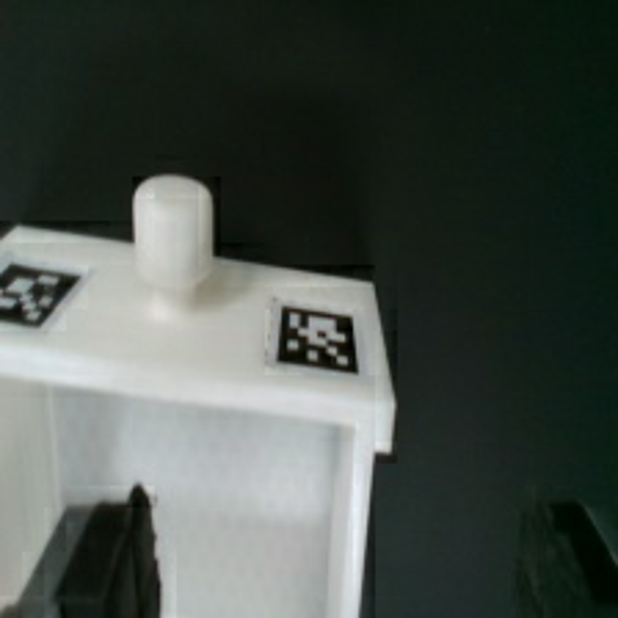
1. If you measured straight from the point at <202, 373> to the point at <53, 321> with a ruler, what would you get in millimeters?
~37 mm
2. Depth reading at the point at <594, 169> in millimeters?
~130 mm
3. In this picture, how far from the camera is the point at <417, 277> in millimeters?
~136 mm
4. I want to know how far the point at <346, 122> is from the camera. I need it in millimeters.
~127 mm
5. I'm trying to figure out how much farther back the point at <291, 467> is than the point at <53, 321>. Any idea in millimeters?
~46 mm
